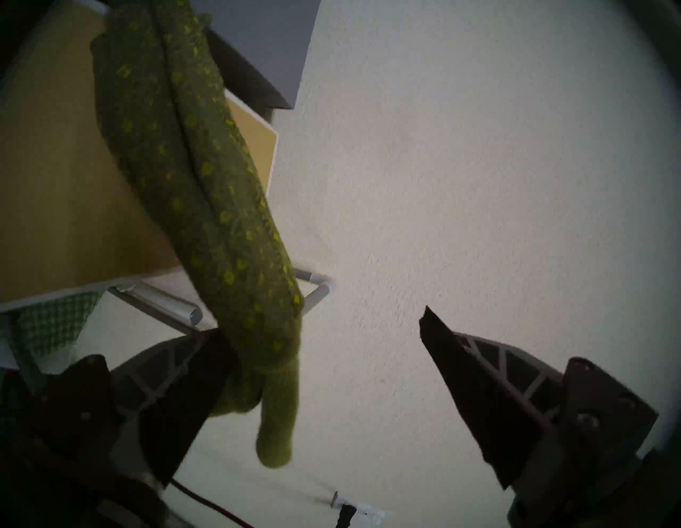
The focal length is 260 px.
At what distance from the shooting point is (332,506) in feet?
1.475

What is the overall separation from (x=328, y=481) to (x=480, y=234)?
512 mm

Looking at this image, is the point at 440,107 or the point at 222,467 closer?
the point at 440,107

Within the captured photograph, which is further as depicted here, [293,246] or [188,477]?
[188,477]

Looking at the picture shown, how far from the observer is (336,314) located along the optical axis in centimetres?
36.1

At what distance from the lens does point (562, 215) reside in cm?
25.8

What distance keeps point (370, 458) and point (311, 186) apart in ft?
1.449

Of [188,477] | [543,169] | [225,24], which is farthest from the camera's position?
[188,477]

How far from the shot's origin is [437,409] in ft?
1.130

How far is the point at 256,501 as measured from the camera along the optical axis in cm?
53.0

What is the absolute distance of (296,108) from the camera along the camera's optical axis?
321mm

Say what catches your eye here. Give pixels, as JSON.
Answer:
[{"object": "gloves", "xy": [206, 185]}]

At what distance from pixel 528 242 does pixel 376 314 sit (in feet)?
0.666

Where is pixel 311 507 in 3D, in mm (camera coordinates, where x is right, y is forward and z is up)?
(-55, 473, -539)

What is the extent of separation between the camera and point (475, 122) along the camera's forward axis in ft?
0.881

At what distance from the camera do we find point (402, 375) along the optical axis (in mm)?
350

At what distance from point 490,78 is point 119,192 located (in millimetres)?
361

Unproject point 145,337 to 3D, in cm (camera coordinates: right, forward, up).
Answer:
(-41.8, 51.5, -17.2)
